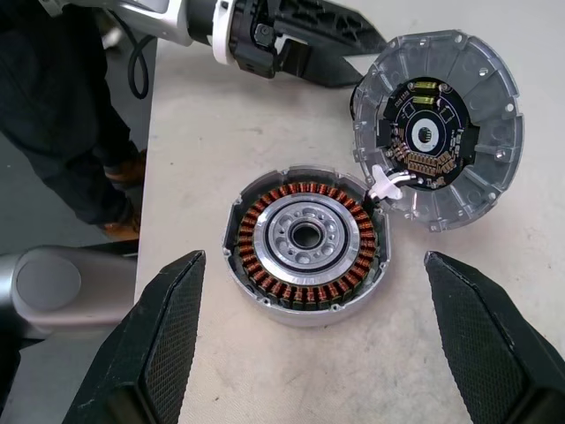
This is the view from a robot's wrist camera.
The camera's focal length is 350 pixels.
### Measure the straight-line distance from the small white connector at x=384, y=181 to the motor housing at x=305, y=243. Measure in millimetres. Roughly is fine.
Roughly 51 millimeters.

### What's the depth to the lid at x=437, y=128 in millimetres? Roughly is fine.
It's roughly 146 millimeters from the lens.

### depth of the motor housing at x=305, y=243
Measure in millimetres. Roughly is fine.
The camera is 185 millimeters from the motor housing at x=305, y=243.

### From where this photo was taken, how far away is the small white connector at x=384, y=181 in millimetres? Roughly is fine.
The small white connector at x=384, y=181 sits about 174 millimeters away.

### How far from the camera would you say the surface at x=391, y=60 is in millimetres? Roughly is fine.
Estimated at 152 millimeters.

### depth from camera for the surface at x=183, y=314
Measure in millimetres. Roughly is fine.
The camera is 82 millimeters from the surface at x=183, y=314.

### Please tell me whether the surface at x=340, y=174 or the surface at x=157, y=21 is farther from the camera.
That's the surface at x=157, y=21.

